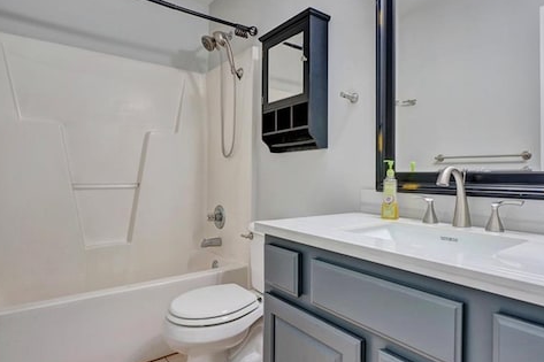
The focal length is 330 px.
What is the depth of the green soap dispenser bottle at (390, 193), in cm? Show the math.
Opposite edges: (390, 160), (389, 219)
Real size ≈ 22.9 cm
Size in the image = √((390 - 389)² + (219 - 160)²) = 59 px
Depth = focal length × real size / size in the image = 330 × 22.9 / 59 = 128.1 cm
